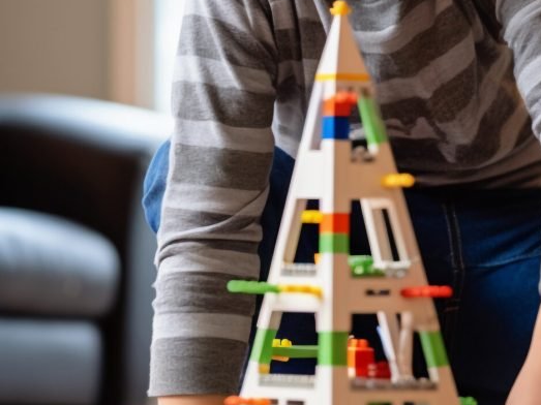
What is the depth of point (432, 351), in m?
1.30
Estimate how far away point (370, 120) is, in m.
1.31
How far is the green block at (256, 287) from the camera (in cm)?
129.1
